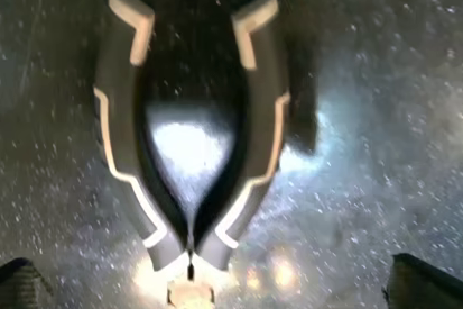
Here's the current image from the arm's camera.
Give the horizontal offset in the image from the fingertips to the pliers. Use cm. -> 0.7 cm left
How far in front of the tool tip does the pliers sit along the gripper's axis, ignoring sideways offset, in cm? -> 3.3 cm
